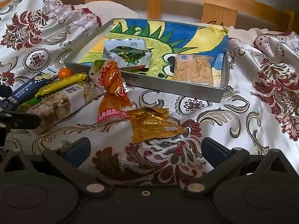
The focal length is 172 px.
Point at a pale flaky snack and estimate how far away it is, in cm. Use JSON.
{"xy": [193, 71], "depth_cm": 32.3}
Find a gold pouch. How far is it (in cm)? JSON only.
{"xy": [153, 123], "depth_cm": 21.1}
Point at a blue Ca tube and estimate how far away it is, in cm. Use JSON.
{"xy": [29, 88], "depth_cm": 28.8}
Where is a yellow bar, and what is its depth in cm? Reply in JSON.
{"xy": [61, 83], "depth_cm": 29.2}
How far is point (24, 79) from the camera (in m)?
0.321
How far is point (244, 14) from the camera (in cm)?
46.4
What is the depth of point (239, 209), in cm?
4.0
